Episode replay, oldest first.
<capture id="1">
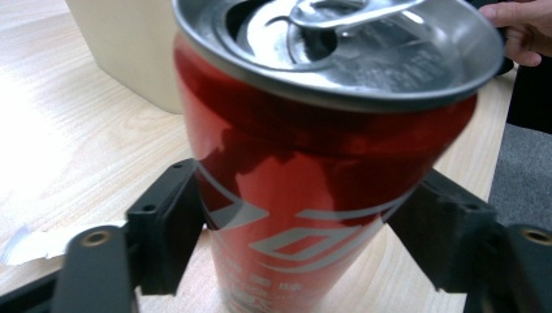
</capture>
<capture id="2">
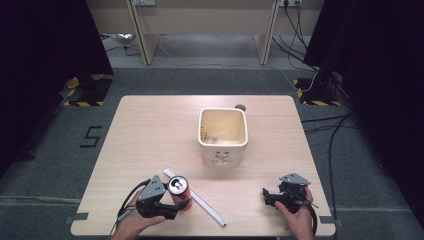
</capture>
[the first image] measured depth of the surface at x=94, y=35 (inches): 9.3
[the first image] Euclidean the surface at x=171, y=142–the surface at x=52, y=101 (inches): 4.5
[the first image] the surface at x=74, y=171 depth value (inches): 7.7
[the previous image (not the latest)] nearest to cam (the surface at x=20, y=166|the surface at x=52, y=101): surface at x=20, y=166
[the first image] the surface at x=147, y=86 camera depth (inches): 9.2
